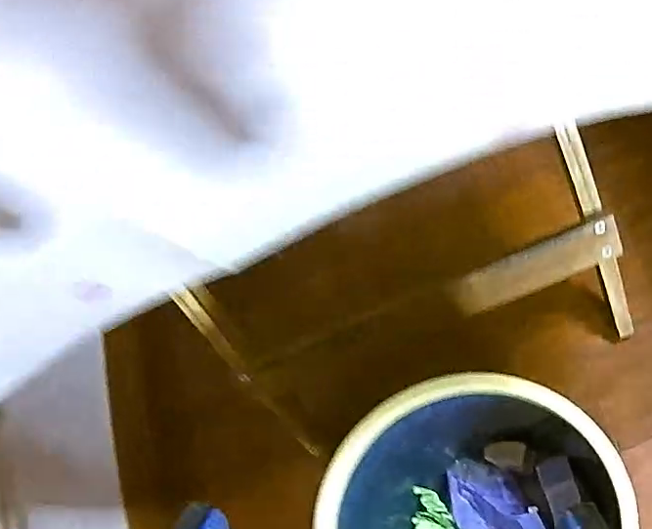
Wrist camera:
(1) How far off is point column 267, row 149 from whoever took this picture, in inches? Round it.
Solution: Around 7 inches.
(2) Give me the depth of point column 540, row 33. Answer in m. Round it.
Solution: Around 0.16 meters.
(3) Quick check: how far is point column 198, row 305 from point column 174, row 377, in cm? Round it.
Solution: Around 34 centimeters.
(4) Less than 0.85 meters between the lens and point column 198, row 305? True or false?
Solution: True.
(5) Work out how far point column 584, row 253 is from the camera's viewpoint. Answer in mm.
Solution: Around 606 millimeters.
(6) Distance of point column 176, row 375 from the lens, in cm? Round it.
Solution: Around 95 centimeters.
